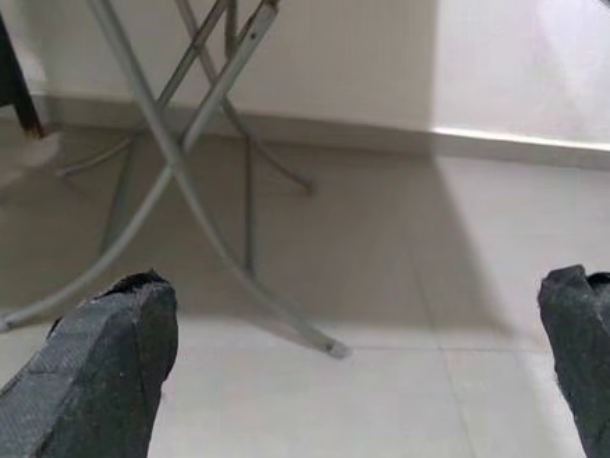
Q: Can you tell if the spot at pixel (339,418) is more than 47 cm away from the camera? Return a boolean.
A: true
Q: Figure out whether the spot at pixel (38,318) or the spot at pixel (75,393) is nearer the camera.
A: the spot at pixel (75,393)
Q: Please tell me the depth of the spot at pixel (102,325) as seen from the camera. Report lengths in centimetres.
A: 8.0 cm
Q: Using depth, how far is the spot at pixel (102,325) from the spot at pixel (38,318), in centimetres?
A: 103.7 cm
